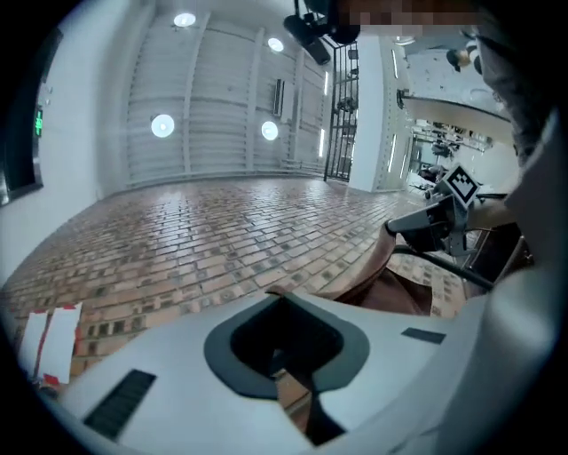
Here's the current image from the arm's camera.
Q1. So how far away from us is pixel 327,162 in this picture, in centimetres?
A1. The camera is 367.7 cm from pixel 327,162.

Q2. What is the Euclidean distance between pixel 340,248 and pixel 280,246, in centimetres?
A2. It comes to 30.6 cm.

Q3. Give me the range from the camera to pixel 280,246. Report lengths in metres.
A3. 0.624 m from the camera.

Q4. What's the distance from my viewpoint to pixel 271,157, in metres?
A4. Close to 4.512 m.

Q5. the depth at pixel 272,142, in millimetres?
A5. Estimated at 4299 mm.

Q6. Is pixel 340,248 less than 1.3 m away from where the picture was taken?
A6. yes

